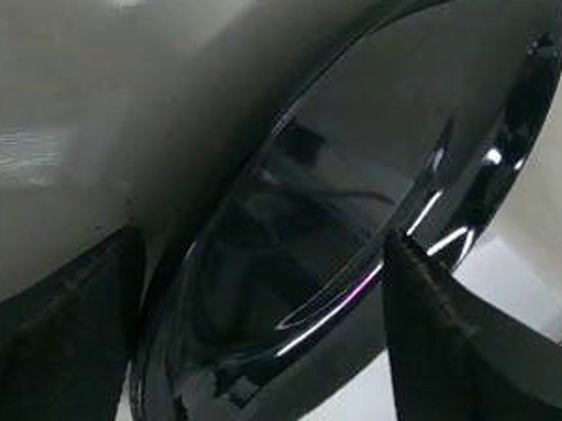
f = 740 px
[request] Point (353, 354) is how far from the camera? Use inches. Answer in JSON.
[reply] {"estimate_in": 8.3}
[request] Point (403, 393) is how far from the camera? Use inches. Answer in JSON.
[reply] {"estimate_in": 4.8}
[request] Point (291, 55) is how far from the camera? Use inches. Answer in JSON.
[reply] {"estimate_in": 5.7}
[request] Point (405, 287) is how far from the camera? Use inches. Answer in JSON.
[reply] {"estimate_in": 4.8}
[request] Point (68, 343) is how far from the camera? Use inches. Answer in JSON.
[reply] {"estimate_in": 4.1}
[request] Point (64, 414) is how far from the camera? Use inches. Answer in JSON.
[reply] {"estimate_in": 4.1}
